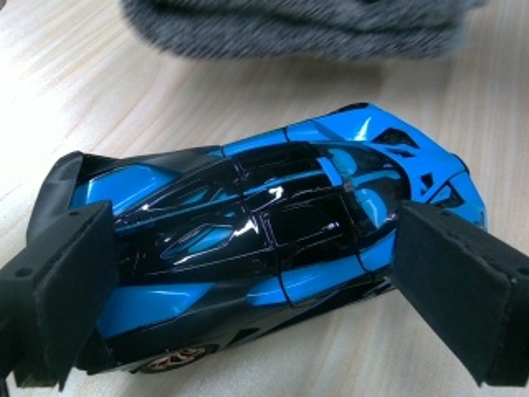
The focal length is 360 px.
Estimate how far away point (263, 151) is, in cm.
11.9
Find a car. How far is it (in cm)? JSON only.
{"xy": [255, 219], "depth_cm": 10.2}
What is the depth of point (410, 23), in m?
0.146
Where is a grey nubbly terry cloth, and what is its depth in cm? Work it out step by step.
Location: (343, 28)
Endpoints: (138, 29), (462, 29)
Span in the image = 462 - 138 = 324 px
True span ~ 13.6 cm
Depth = focal length * true span / span in the image = 360 * 13.6 / 324 = 15.1 cm
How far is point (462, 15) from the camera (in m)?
0.148
